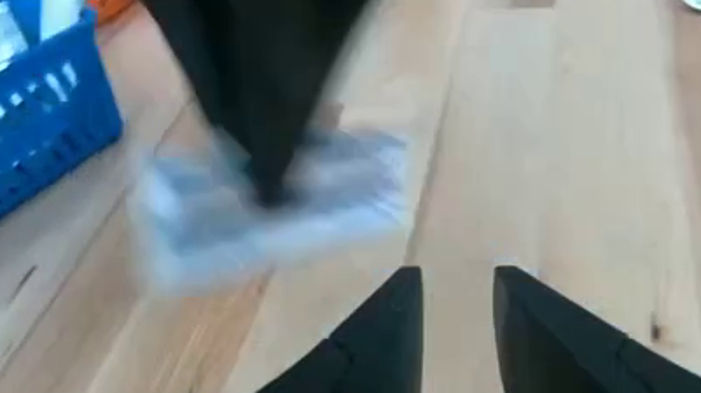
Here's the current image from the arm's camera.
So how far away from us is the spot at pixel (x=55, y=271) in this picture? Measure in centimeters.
22.5 centimeters

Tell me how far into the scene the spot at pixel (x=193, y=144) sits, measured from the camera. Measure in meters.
0.264 meters

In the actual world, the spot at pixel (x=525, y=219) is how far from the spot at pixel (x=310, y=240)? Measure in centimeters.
7.7 centimeters

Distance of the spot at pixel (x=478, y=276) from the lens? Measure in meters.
0.184 meters

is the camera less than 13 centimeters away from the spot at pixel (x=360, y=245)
no

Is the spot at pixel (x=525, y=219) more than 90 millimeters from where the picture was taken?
yes

